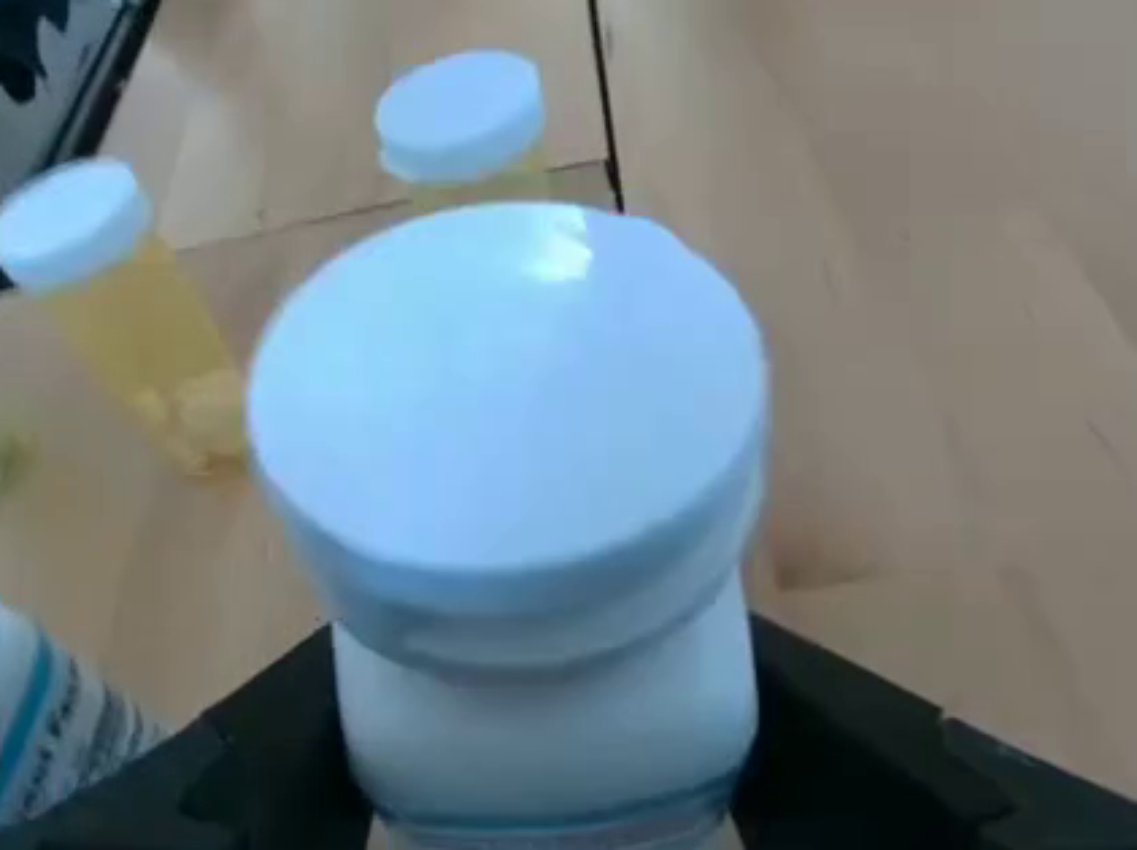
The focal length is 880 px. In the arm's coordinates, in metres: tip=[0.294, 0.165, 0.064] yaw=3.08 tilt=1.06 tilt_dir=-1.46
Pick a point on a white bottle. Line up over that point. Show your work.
White bottle: pixel (519, 551)
Going straight down, the gripper lands at: (560, 623)
Error right in the image ≈ 0.007 m (measured in the arm's xy plane; from this camera angle, the point appears left of the landing spot)
Error up in the image ≈ -0.023 m (measured in the arm's xy plane; from this camera angle, the point appears above the landing spot)
Image right, in the arm's axes = (cos(yaw), sin(yaw)) = (cos(3.08), sin(3.08)) = (-0.998, 0.062)
Image up, in the arm's axes = (-sin(yaw), cos(yaw)) = (-0.062, -0.998)
Move = error right × image right + error up × image up = 0.007 × (-0.998, 0.062) + (-0.023) × (-0.062, -0.998) = (-0.006, 0.023) m
New position = tip + move = (0.294, 0.165) + (-0.006, 0.023) = (0.288, 0.188) m
Length of the move = √((-0.006)² + 0.023²) = 0.024 m
Lined up before moving (within 0.02 m)? 0.024 ≥ 0.02, so no
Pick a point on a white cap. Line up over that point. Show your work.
White cap: pixel (457, 120)
Going straight down, the gripper lands at: (560, 623)
Error right in the image ≈ -0.004 m
Error up in the image ≈ 0.070 m
Image right, in the arm's axes = (cos(yaw), sin(yaw)) = (cos(3.08), sin(3.08)) = (-0.998, 0.062)
Image up, in the arm's axes = (-sin(yaw), cos(yaw)) = (-0.062, -0.998)
Move = error right × image right + error up × image up = -0.004 × (-0.998, 0.062) + 0.070 × (-0.062, -0.998) = (0.000, -0.070) m
New position = tip + move = (0.294, 0.165) + (0.000, -0.070) = (0.294, 0.095) m
Length of the move = √(0.000² + (-0.070)²) = 0.070 m
Lined up before moving (within 0.02 m)? 0.070 ≥ 0.02, so no
